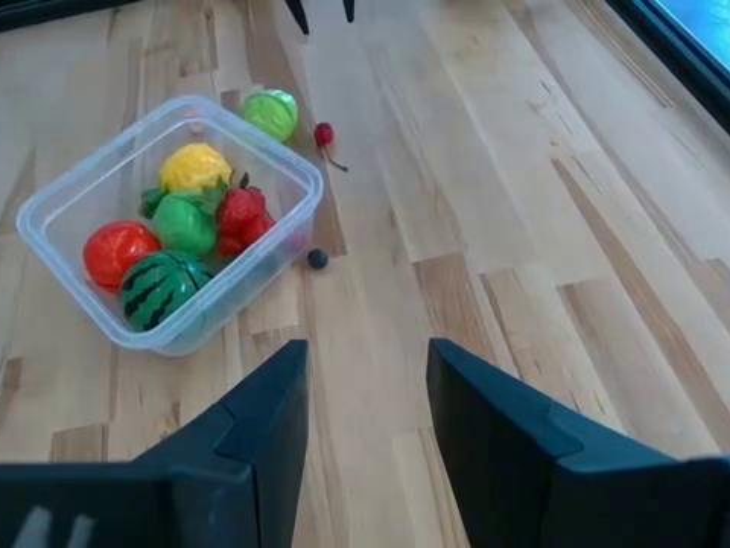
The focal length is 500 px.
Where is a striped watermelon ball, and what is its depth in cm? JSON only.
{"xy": [168, 276], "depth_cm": 32.6}
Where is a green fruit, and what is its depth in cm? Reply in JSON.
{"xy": [268, 105], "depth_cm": 44.8}
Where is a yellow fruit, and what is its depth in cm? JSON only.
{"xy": [193, 168], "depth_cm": 39.1}
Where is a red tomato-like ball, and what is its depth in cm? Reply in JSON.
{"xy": [123, 241], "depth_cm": 35.1}
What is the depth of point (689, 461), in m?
0.039
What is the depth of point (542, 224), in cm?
38.1
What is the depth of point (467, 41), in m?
0.515
